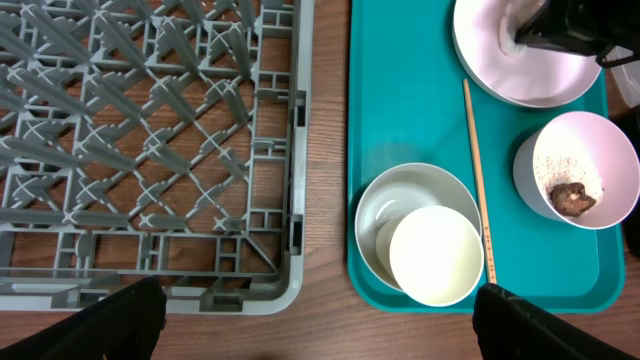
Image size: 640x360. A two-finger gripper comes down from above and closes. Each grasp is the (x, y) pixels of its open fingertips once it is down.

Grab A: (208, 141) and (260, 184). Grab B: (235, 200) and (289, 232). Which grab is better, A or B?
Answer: A

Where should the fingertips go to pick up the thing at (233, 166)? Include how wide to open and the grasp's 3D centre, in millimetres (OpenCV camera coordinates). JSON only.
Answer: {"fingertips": [[217, 152], [246, 177]], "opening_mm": 32, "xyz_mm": [-74, -13, 270]}

